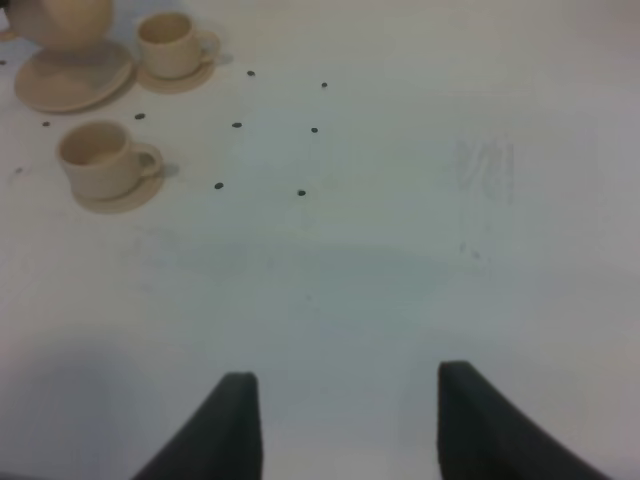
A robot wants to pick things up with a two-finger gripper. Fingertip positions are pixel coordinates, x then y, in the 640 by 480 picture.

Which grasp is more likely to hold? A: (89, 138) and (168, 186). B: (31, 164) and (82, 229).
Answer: A

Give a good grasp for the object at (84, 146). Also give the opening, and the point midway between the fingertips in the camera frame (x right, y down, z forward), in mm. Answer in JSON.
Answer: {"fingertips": [[69, 208], [161, 142]], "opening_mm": 86, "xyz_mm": [-152, -50, 455]}

